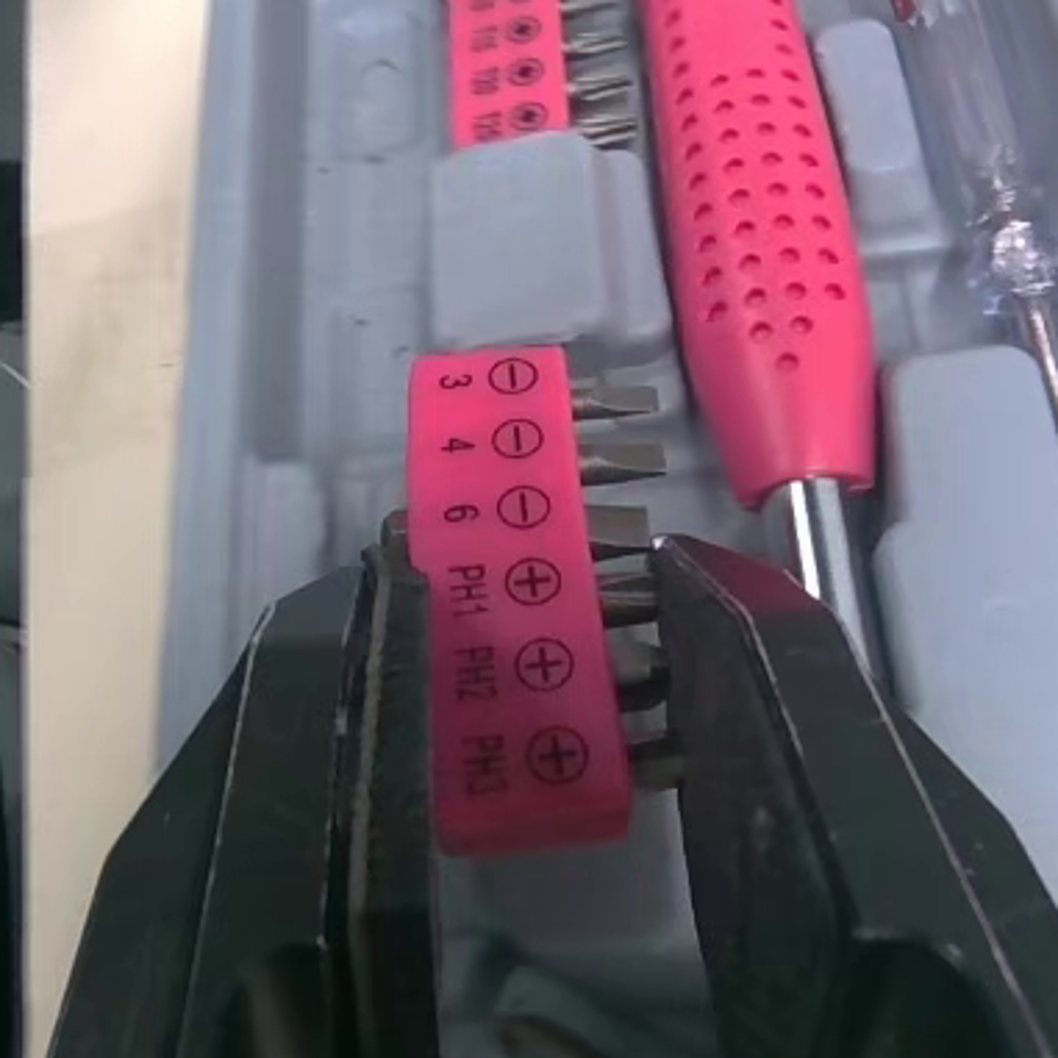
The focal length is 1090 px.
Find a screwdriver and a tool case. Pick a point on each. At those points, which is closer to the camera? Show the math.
Screwdriver: at (762, 248), depth: about 12.7 cm
Tool case: at (367, 242), depth: about 15.6 cm
Compare the depths: 12.7 < 15.6
Closer: screwdriver
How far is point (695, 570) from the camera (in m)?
0.089
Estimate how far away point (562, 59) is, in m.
0.149
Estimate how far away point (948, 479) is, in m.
0.117
